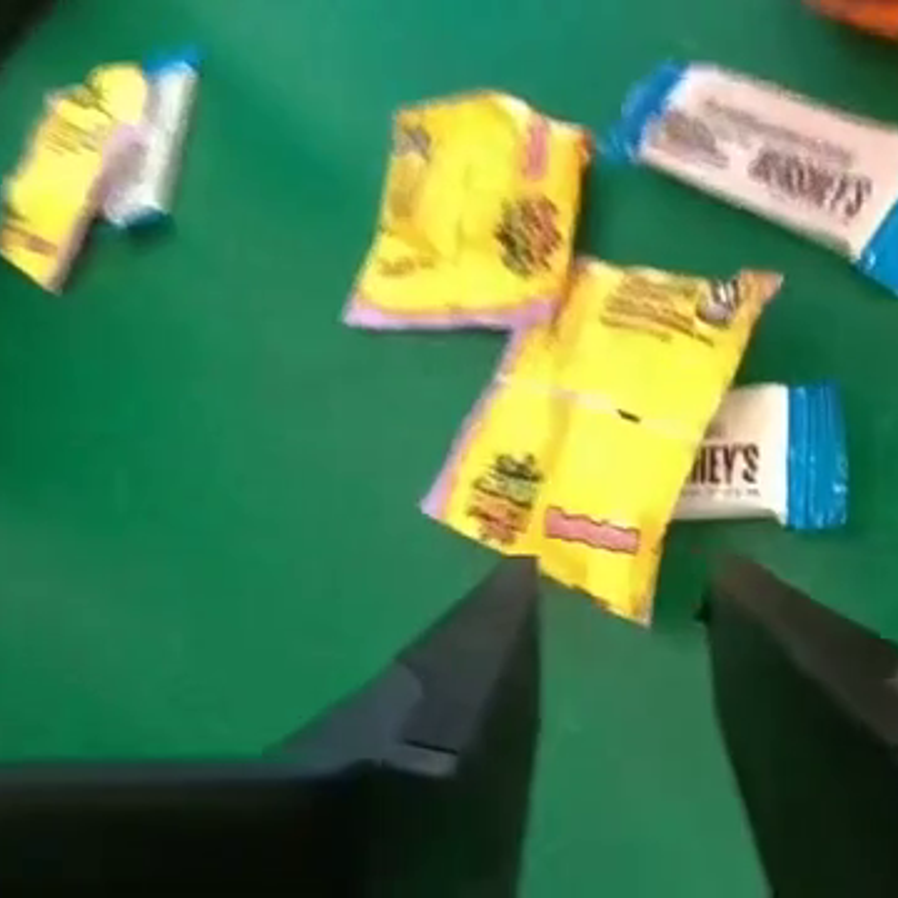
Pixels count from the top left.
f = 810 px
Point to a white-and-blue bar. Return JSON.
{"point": [754, 462]}
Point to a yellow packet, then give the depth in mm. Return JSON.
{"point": [592, 432], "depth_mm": 190}
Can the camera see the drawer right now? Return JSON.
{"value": false}
